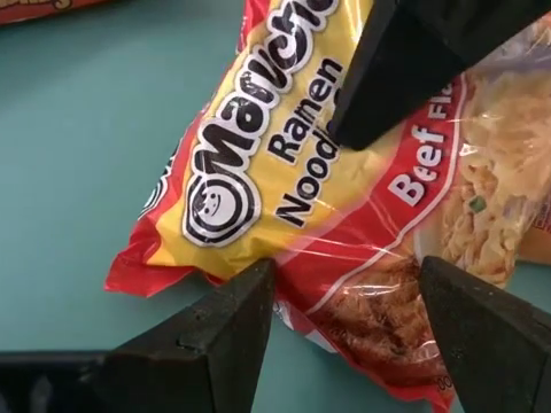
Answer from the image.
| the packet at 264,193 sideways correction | 2.3 cm left |
